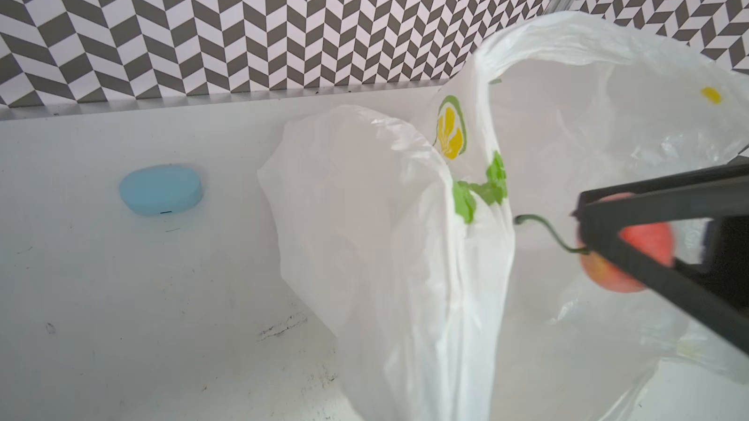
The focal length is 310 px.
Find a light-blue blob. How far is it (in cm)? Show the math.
Pixel: (157, 191)
Endpoints: (158, 166), (162, 213)
Span in the image = sqrt((162 - 158)^2 + (213 - 166)^2) = 47 px
Physical span: about 4.7 cm
Distance from the camera = focal length * physical span / span in the image = 310 * 4.7 / 47 = 31.0 cm
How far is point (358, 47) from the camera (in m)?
0.49
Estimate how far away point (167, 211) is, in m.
0.29
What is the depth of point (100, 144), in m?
0.32
